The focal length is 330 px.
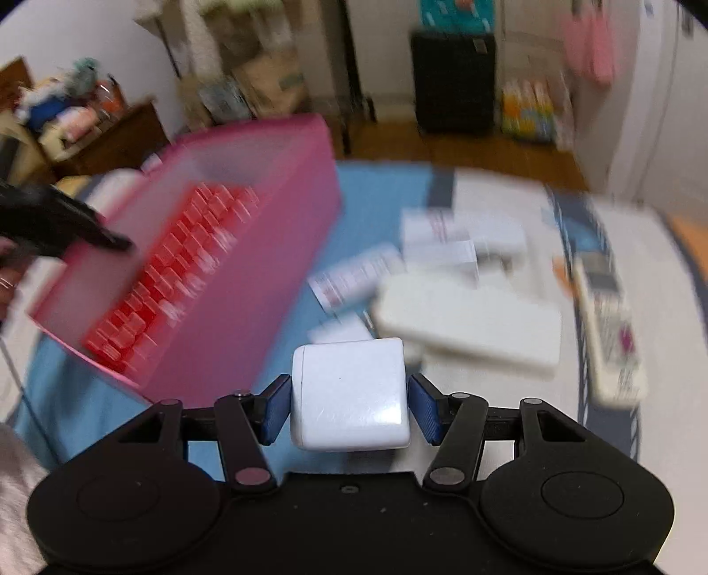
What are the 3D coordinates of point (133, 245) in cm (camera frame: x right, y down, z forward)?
(-22.9, -6.4, 28.7)

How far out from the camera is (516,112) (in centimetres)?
119.0

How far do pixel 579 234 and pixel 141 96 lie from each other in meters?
1.836

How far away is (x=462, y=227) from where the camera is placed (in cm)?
28.7

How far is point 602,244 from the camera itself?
261mm

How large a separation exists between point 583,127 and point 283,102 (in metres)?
1.360

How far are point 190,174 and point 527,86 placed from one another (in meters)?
1.516

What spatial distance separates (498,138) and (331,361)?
1.539m

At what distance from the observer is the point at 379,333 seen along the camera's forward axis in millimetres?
228

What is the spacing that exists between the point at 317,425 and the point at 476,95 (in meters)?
1.465

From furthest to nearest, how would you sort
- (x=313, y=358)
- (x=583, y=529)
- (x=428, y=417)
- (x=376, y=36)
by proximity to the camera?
(x=376, y=36) > (x=313, y=358) > (x=428, y=417) > (x=583, y=529)

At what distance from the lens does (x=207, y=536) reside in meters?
0.039

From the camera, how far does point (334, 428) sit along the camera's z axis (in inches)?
4.69

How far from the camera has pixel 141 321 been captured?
0.274 m

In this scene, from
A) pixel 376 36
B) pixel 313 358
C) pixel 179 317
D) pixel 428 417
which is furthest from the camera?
pixel 376 36

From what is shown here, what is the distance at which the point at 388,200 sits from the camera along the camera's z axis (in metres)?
0.355

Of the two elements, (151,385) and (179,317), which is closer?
(151,385)

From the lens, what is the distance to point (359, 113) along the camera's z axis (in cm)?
148.6

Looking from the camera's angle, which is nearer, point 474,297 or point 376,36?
point 474,297

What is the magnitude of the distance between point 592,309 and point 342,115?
5.549 ft

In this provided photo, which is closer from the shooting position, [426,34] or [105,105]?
[105,105]

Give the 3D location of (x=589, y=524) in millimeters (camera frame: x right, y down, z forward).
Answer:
(41, 37, 35)

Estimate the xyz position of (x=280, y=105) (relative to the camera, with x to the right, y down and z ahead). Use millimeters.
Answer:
(-321, -906, 1263)
